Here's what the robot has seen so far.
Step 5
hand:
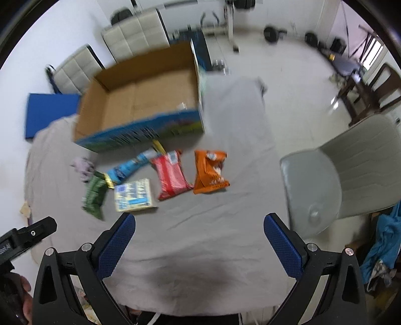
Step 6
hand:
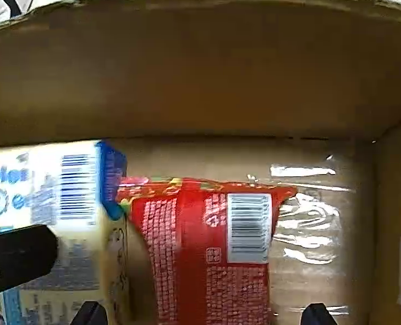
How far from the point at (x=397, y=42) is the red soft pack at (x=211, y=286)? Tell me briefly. It comes to 10.9 cm.
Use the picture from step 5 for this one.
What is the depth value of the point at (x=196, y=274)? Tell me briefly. Roughly 30.0 cm.
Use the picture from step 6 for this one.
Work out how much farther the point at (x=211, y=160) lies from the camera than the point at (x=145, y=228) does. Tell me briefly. I'd say 3.3 cm.
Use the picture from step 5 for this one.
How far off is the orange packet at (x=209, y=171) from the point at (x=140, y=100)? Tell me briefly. Close to 32.9 cm.
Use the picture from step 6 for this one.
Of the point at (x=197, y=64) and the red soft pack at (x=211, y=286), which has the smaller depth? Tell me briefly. The point at (x=197, y=64).
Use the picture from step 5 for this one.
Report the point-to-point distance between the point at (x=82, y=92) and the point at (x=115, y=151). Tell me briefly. Approximately 85.0 cm.
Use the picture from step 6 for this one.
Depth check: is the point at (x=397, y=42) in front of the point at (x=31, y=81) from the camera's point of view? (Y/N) Y.
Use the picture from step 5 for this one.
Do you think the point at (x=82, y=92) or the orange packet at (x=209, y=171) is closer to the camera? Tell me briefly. Should be the orange packet at (x=209, y=171).
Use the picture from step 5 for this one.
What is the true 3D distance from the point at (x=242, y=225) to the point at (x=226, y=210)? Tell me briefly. They're about 5.1 cm apart.
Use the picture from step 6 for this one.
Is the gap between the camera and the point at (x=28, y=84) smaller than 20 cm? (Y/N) Y.
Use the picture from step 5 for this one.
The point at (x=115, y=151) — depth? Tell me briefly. 39.8 cm.
